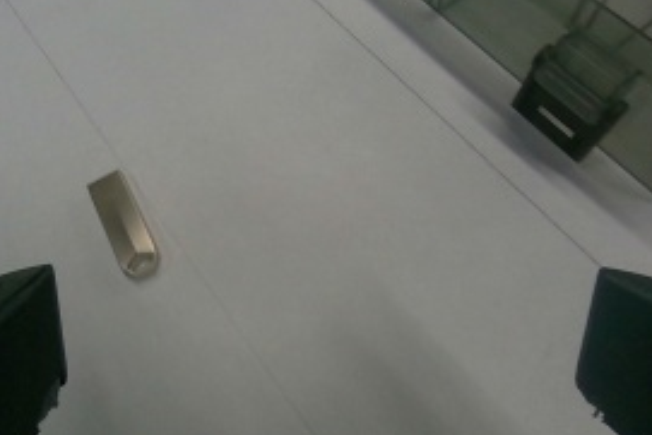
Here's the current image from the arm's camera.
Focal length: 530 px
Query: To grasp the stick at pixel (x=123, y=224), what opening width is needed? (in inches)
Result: 0.5 inches
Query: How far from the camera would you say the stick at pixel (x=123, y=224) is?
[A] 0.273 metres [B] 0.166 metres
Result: [B] 0.166 metres
